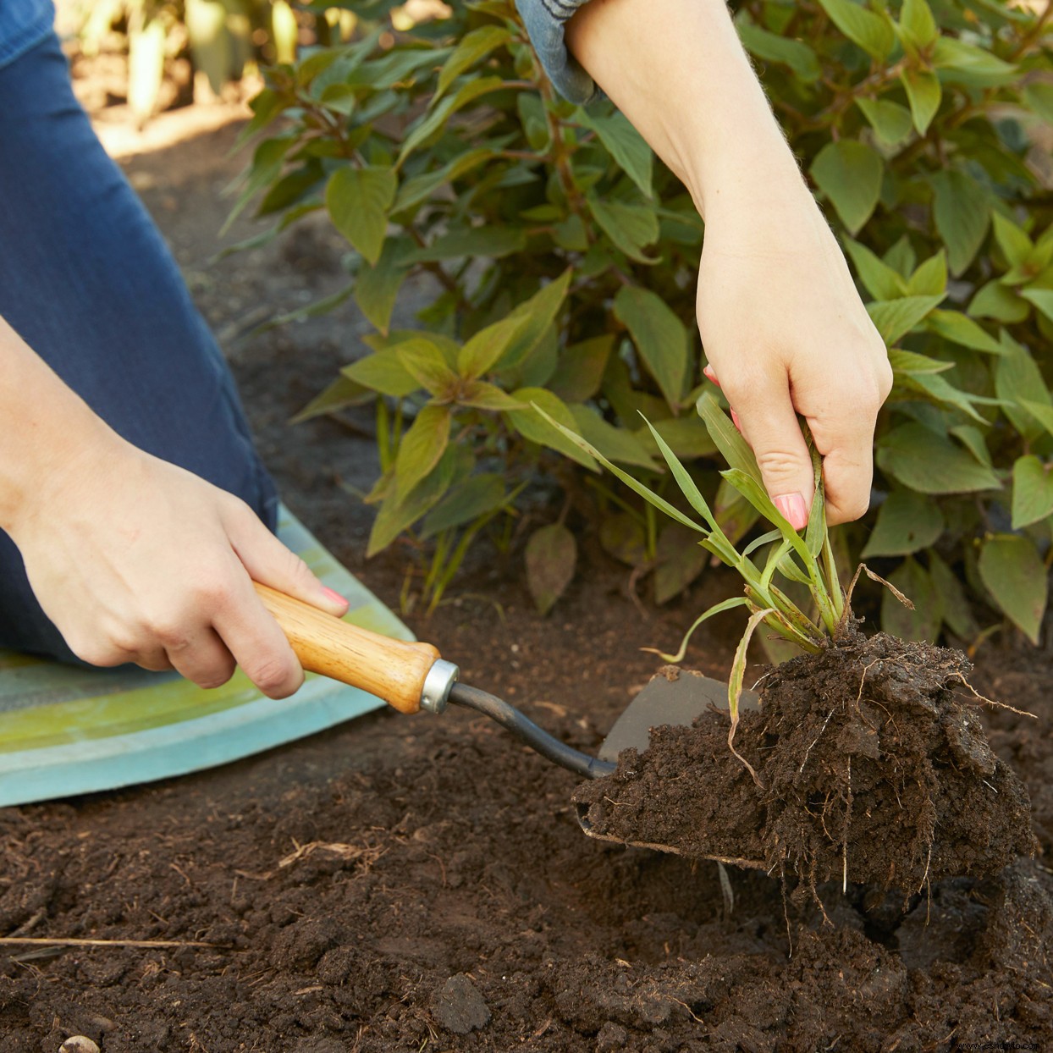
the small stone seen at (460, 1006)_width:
2 cm
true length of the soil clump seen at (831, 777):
16 cm
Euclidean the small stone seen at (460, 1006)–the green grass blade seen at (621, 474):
20 cm
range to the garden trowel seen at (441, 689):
62 cm
